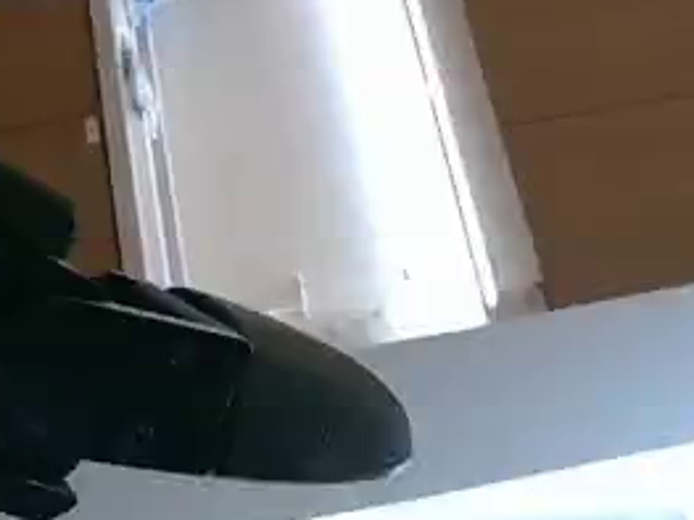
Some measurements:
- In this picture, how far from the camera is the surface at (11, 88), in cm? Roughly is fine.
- 186 centimeters, roughly.
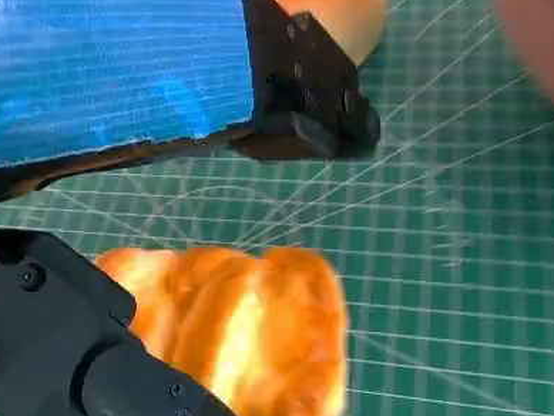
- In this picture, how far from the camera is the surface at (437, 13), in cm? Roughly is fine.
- 25 centimeters, roughly.
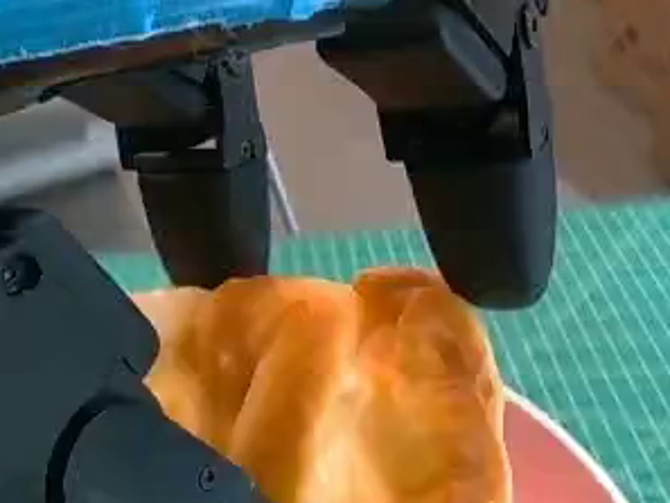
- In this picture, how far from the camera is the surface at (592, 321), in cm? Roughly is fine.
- 42 centimeters, roughly.
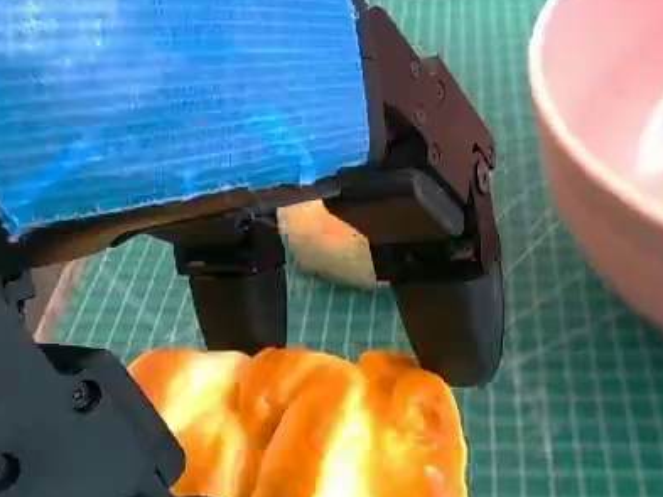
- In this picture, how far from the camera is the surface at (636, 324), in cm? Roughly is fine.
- 25 centimeters, roughly.
